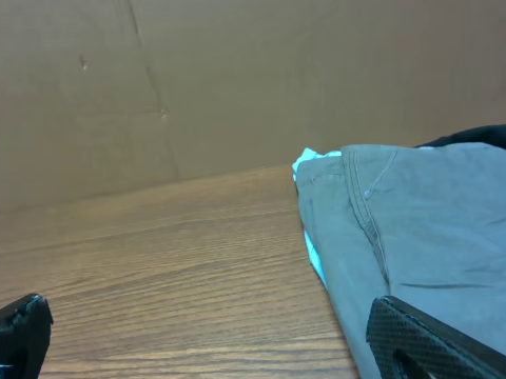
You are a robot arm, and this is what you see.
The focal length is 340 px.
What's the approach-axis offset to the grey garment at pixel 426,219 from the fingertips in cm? 20.8 cm
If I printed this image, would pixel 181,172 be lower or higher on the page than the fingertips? Higher
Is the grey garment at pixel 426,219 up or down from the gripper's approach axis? Down
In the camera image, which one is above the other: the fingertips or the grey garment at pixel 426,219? The grey garment at pixel 426,219
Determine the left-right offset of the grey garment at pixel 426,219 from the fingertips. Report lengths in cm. Right: 20.3 cm
